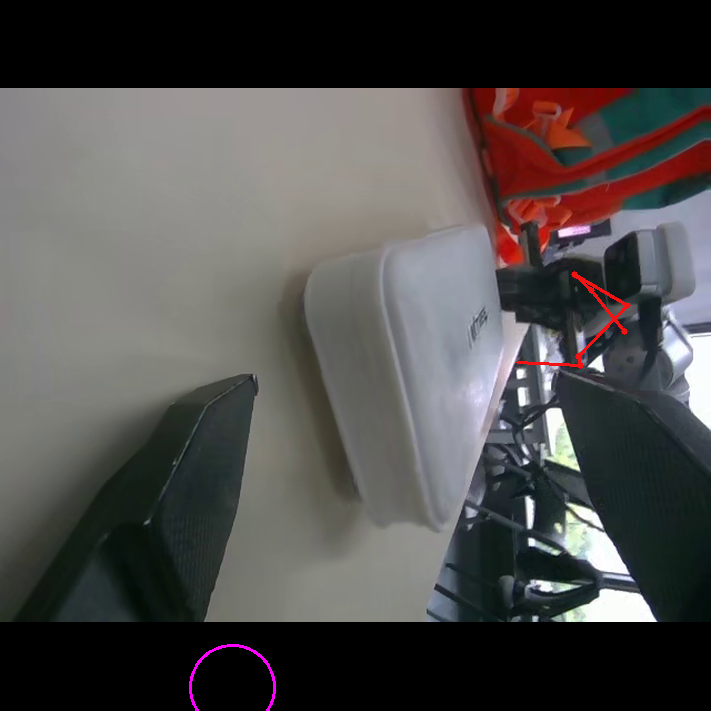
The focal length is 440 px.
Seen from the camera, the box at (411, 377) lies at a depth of 4.2 in.
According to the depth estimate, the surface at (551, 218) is 18.4 in from the camera.
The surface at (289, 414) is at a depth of 4.7 in.
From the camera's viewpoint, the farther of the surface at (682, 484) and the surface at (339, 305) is the surface at (339, 305).
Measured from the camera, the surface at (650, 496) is 2.7 in away.
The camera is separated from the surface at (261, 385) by 4.4 in.
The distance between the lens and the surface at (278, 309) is 4.7 in.
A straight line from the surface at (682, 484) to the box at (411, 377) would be 2.3 in long.
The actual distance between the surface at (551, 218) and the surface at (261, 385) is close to 17.8 in.
